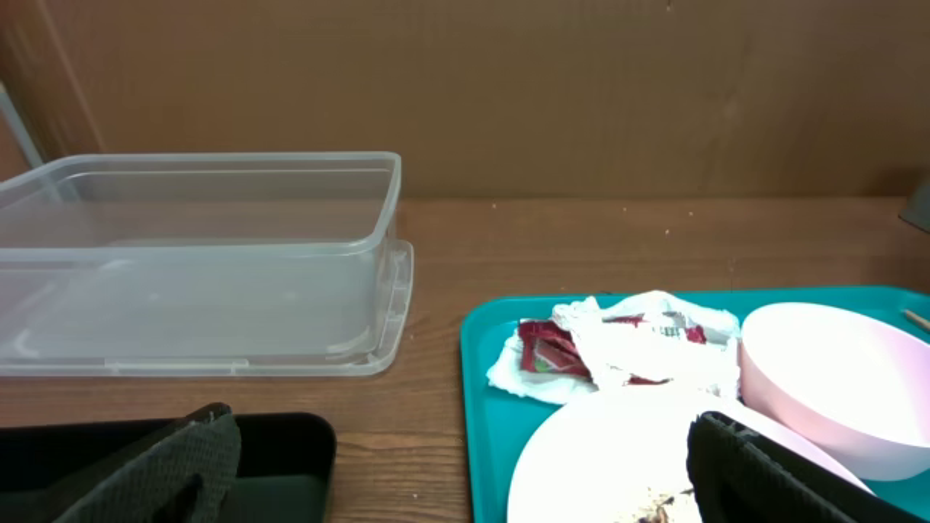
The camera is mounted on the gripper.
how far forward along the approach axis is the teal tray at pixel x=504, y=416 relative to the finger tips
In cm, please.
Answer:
15.8
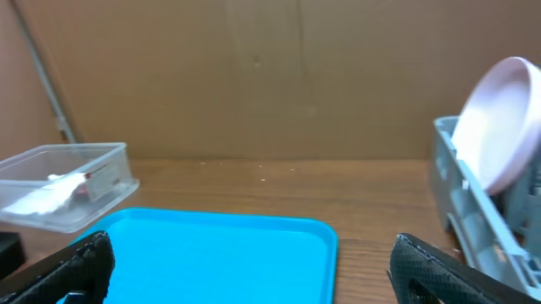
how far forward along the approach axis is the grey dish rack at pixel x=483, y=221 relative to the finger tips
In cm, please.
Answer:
13.5
